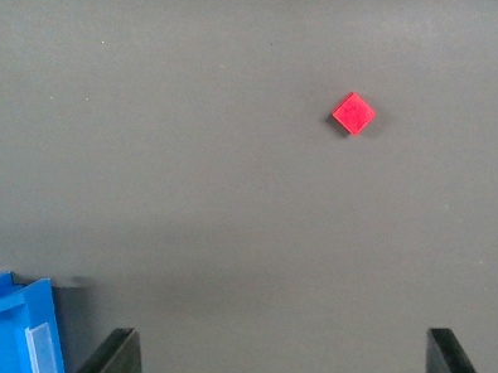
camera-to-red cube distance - 565mm
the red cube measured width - 39mm
